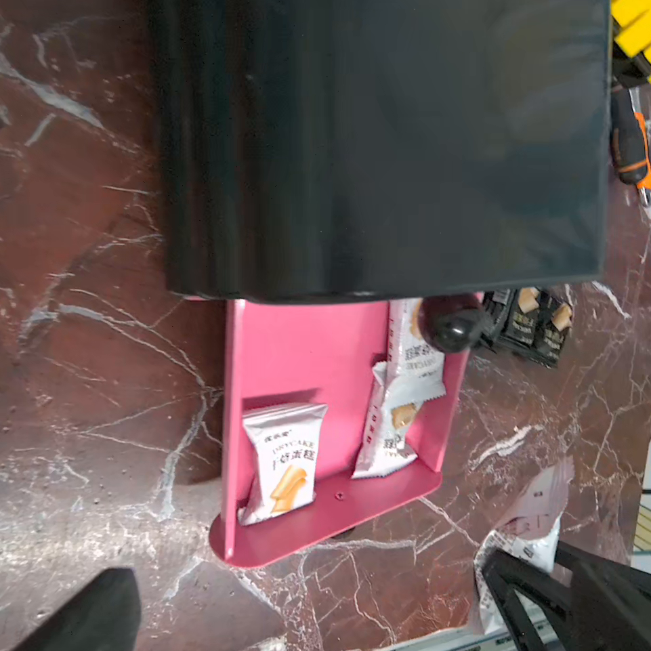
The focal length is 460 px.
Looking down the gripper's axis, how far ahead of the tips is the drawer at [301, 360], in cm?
17.9 centimetres
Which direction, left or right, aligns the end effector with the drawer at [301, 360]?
left
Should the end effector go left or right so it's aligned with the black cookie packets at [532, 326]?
right
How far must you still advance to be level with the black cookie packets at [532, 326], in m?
0.365 metres
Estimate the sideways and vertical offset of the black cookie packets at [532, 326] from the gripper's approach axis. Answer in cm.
right 19.0 centimetres and down 12.8 centimetres
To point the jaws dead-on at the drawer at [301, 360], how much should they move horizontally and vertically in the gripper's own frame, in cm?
left 3.0 centimetres and down 5.5 centimetres
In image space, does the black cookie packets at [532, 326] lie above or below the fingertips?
above
